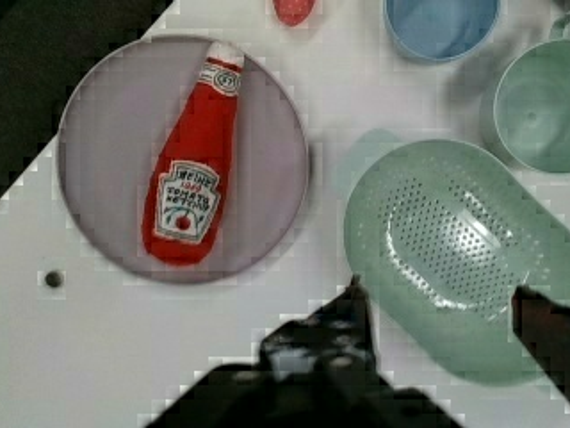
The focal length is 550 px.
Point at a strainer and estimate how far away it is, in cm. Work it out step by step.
Location: (453, 238)
Edge pixels: (392, 315), (519, 185)
Apparent size = √((519 − 392)² + (315 − 185)²) = 182 px
Actual size ≈ 17.5 cm
Depth = focal length × actual size / apparent size = 550 × 17.5 / 182 = 52.9 cm
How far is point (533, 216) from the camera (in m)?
0.530
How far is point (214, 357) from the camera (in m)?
0.578
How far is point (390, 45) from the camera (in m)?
0.586
